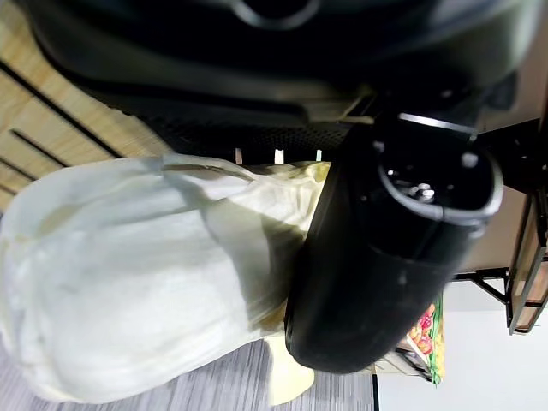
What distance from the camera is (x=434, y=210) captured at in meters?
0.040

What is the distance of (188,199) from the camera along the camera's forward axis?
0.070 meters

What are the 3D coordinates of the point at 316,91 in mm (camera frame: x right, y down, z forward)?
(8, -32, 66)

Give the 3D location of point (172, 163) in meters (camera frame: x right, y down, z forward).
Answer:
(-0.033, -0.015, 0.074)

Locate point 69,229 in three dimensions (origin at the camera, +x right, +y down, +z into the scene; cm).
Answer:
(-5.3, 0.4, 6.4)

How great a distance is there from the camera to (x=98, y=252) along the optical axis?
6.4 cm

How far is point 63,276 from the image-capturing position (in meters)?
0.062

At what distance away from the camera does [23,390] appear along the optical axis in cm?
48.6

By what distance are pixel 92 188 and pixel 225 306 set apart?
0.154ft

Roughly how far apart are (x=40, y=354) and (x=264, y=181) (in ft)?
0.226

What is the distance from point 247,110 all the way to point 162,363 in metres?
0.071

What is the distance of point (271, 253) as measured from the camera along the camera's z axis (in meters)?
0.070

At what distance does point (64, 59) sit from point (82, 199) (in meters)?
0.043

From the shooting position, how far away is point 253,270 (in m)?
0.068

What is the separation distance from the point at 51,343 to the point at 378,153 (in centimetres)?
8.3

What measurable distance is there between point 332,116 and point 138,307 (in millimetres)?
70

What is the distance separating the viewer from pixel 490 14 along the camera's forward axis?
68 mm

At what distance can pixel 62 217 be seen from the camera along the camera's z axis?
64mm
